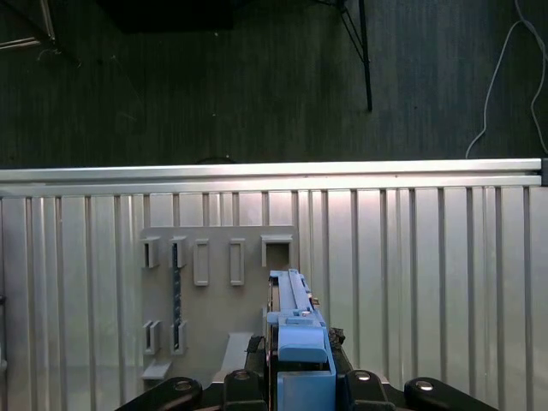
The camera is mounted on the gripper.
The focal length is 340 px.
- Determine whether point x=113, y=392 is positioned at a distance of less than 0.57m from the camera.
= Yes.
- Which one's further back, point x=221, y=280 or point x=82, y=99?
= point x=82, y=99
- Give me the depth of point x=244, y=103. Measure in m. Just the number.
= 1.264
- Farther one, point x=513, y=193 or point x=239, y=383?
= point x=513, y=193
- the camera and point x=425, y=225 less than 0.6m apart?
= Yes.
